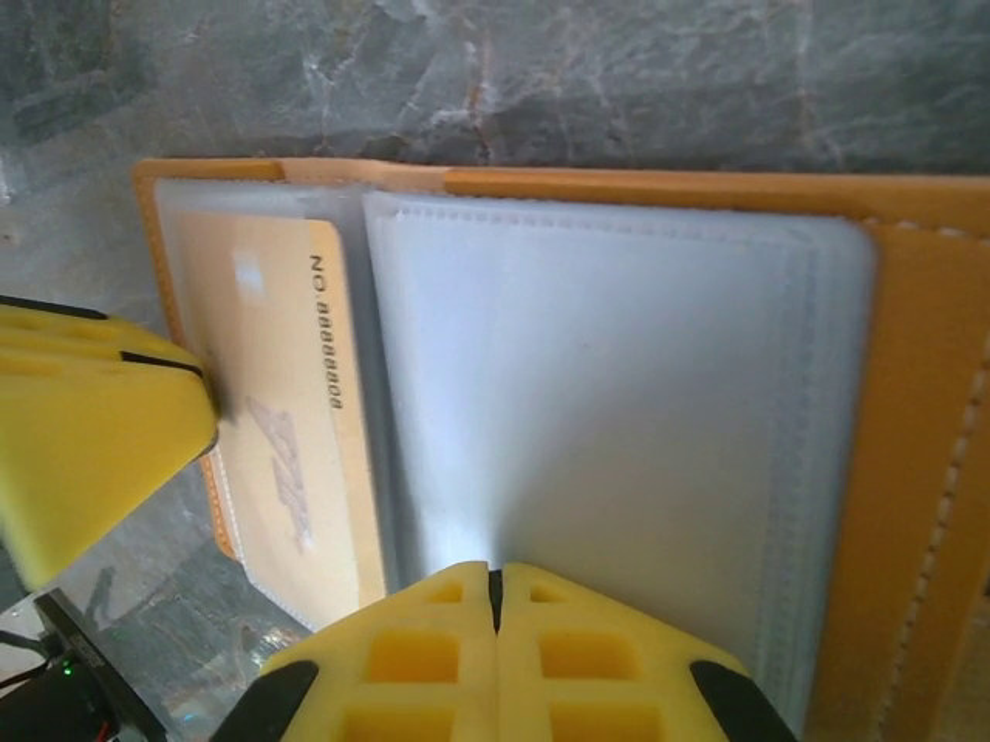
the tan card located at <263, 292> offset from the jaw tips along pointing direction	29 millimeters
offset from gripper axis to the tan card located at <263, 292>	Left by 41 millimeters and up by 39 millimeters
